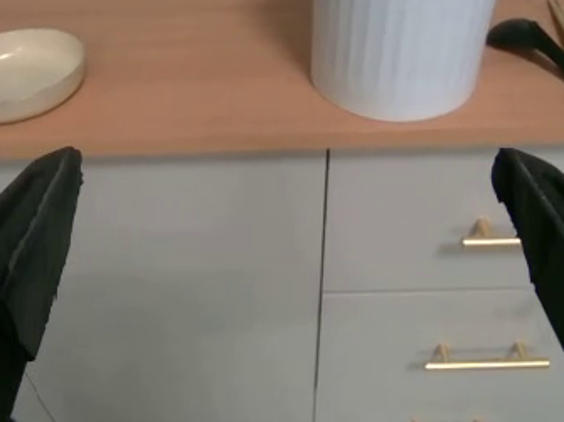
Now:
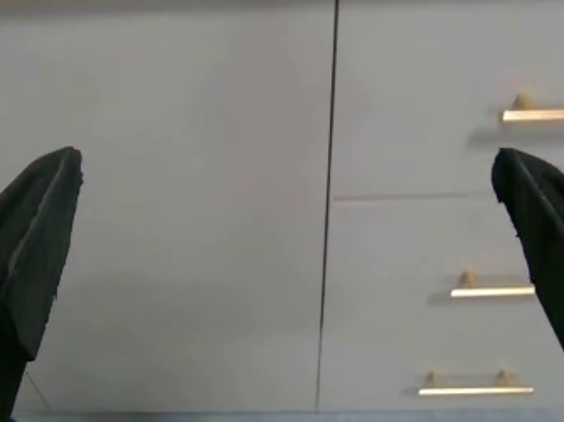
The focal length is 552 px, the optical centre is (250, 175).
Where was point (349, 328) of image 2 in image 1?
[339, 387]
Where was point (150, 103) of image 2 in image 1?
[172, 226]
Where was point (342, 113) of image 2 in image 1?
[331, 234]
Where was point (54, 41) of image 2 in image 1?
[95, 184]
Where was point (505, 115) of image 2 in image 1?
[464, 241]
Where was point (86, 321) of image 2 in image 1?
[106, 379]
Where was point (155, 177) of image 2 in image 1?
[173, 276]
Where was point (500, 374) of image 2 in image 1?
out of view
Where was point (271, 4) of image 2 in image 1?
[274, 162]
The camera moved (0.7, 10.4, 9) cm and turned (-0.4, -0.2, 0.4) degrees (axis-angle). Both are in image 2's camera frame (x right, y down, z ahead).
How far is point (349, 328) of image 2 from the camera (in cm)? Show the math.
In image 1: (339, 387)
Lens distortion: small
Corrected for the turn = (339, 387) rotated by (0.4, 0.2, -0.4) degrees = (342, 382)
Parallax in y = 382 − 328 = 54 px
Pixels from centre = 382 − 175 = 207 px
Depth = (focal length × move down − pixels from centre × move ahead) ÷ parallax = (552 × 10.4 − 207 × 9) ÷ 54 = (5740.8 − 1863) ÷ 54 = 3877.8 ÷ 54 = 71.8 cm
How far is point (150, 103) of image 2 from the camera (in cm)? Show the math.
In image 1: (172, 226)
Lens distortion: small
Corrected for the turn = (172, 226) rotated by (0.4, 0.2, -0.4) degrees = (174, 223)
Parallax in y = 223 − 103 = 120 px
Pixels from centre = 223 − 175 = 48 px
Depth = (focal length × move down − pixels from centre × move ahead) ÷ parallax = (552 × 10.4 − 48 × 9) ÷ 120 = (5740.8 − 432) ÷ 120 = 5308.8 ÷ 120 = 44.2 cm
